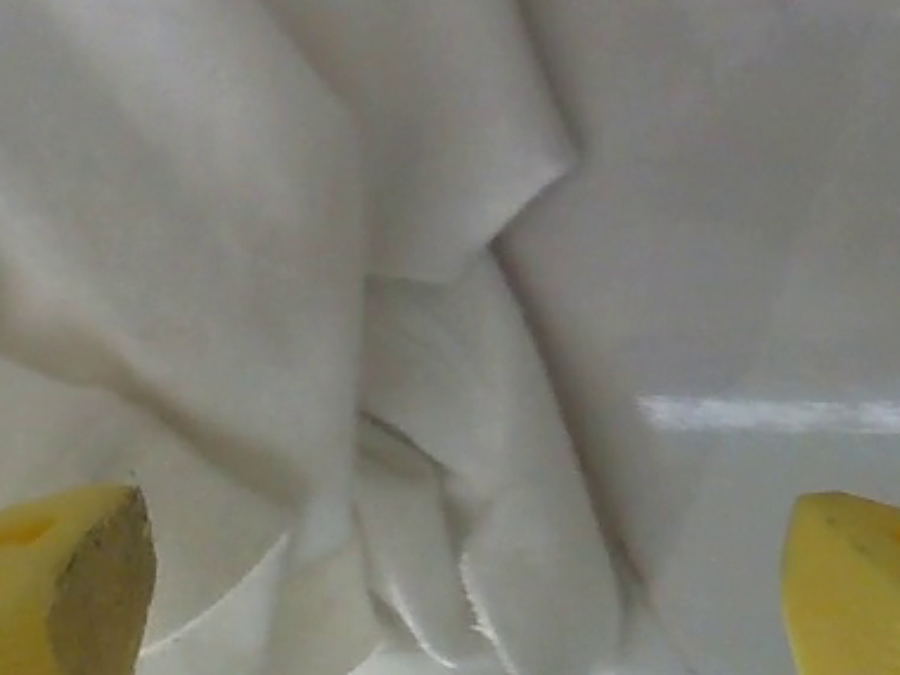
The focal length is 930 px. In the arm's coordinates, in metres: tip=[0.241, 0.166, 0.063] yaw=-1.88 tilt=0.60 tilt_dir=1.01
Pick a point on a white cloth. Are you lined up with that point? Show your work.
White cloth: pixel (131, 119)
Where the gripper would land if it went straight down: (661, 344)
Gap right in the picture ≈ -0.066 m
Gap up in the picture ≈ 0.032 m
Picture right, in the arm's axes = (cos(yaw), sin(yaw)) = (cos(-1.88), sin(-1.88)) = (-0.304, -0.953)
Picture up, in the arm's axes = (-sin(yaw), cos(yaw)) = (0.953, -0.304)
Move = gap right × picture right + gap up × picture up = -0.066 × (-0.304, -0.953) + 0.032 × (0.953, -0.304) = (0.051, 0.053) m
New position = tip + move = (0.241, 0.166) + (0.051, 0.053) = (0.292, 0.219) m
Distance to move = √(0.051² + 0.053²) = 0.074 m
Lined up (within 0.02 m)? 0.074 ≥ 0.02, so no
